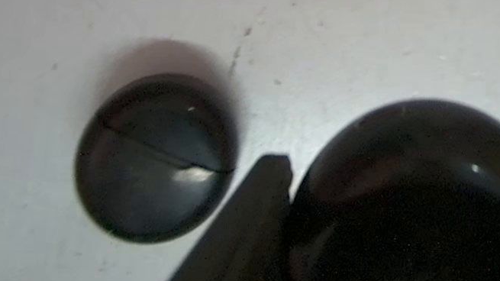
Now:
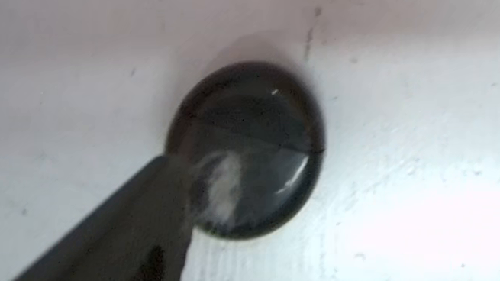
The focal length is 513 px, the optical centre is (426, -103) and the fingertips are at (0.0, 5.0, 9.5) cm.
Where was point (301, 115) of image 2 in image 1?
[215, 135]
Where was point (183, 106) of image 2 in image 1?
[103, 108]
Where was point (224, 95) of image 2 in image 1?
[141, 108]
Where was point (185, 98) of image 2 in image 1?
[106, 100]
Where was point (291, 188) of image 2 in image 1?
[196, 203]
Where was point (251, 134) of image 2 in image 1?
[163, 149]
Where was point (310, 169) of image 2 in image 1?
[217, 187]
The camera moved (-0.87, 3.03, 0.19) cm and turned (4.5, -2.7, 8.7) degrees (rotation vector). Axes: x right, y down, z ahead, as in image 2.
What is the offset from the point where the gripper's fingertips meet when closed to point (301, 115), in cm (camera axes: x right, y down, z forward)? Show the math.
In image 1: (215, 135)
Lens distortion: small
Without the rotation = (215, 135) rotated by (-4.5, 2.7, -8.7) degrees = (276, 210)
Parallax in y = 210 - 115 = 95 px
Pixels from centre = 210 - (-103) = 313 px
Depth = (focal length * move down - pixels from centre * move ahead) / parallax = (513 * 3.03 - 313 * 0.19) / 95 = (1554.39 - 59.47) / 95 = 1494.92 / 95 = 15.7 cm
Right of the camera: about -3.9 cm
Down from the camera: about 6.3 cm
Offset = (right, down, depth) - fingertips = (-3.9, 6.3, 15.7) - (0.0, 5.0, 9.5) = (-3.9, 1.3, 6.2) cm
Is that point where the fingertips would close? no
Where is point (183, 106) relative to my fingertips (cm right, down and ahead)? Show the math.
In image 1: (103, 108)
Lens distortion: small
Without the rotation = (103, 108) rotated by (-4.5, 2.7, -8.7) degrees = (162, 196)
Parallax in y = 196 - 106 = 90 px
Pixels from centre = 196 - (-103) = 299 px
Depth = (focal length * move down - pixels from centre * move ahead) / parallax = (513 * 3.03 - 299 * 0.19) / 90 = (1554.39 - 56.81) / 90 = 1497.58 / 90 = 16.6 cm
Right of the camera: about -7.9 cm
Down from the camera: about 6.3 cm
Offset = (right, down, depth) - fingertips = (-7.9, 6.3, 16.6) - (0.0, 5.0, 9.5) = (-7.9, 1.3, 7.1) cm
Is that point where the fingertips would close? no
